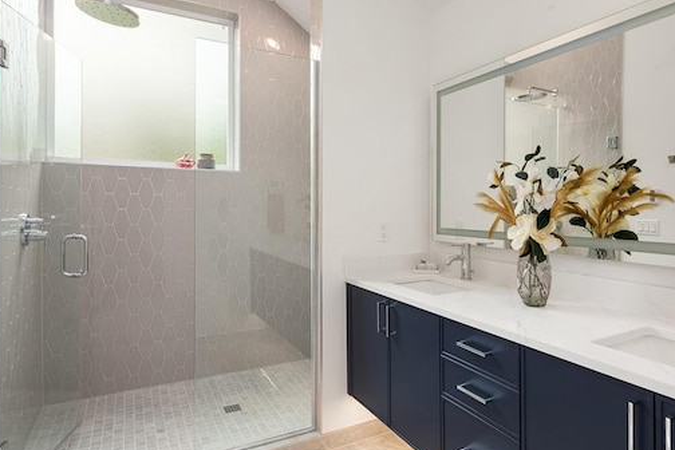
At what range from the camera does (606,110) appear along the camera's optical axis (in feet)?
5.16

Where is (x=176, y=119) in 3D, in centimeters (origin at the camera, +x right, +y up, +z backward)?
(-110, 73, -298)

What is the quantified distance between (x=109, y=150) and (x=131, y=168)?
20 centimetres

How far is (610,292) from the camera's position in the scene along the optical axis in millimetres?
1609

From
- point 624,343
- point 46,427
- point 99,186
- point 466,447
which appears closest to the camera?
point 624,343

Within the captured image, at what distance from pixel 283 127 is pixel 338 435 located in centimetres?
173

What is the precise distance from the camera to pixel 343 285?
7.84 ft

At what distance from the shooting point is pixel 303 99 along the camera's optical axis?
7.71 ft

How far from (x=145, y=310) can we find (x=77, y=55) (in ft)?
5.27

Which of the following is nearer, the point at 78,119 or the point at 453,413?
the point at 453,413

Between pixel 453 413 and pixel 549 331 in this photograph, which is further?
pixel 453 413

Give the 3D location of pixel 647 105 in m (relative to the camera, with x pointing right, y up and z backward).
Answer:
(1.11, 0.43, -1.43)

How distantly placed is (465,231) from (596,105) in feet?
2.99

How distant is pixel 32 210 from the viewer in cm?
217

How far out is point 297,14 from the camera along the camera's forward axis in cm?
300

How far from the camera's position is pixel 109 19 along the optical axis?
261cm

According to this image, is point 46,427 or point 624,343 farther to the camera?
point 46,427

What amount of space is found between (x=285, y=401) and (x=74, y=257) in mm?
1462

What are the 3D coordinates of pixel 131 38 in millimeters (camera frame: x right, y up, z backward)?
(-1323, 1213, -2813)

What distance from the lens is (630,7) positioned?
1486 millimetres

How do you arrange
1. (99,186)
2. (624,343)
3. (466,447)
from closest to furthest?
(624,343), (466,447), (99,186)

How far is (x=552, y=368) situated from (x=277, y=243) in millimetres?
1538

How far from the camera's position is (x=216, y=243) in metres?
2.24
